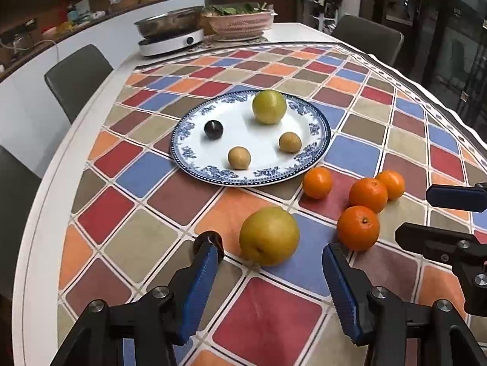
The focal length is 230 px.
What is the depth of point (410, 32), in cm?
115.6
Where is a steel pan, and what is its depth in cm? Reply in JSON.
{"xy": [169, 24], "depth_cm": 56.1}
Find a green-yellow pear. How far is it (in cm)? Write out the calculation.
Position in the image: (269, 106)
Edge pixels: (252, 107), (286, 107)
Size in pixels = 286 - 252 = 34 px
Real size ~ 4.6 cm
Depth = focal length * real size / size in pixels = 230 * 4.6 / 34 = 31.1 cm
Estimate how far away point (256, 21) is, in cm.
62.1
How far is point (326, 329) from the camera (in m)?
0.156
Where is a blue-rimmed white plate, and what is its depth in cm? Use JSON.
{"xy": [310, 129], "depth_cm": 30.7}
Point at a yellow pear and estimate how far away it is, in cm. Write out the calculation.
Position in the image: (269, 235)
Edge pixels: (238, 236), (299, 236)
Size in pixels = 299 - 238 = 61 px
Real size ~ 4.7 cm
Depth = focal length * real size / size in pixels = 230 * 4.7 / 61 = 17.7 cm
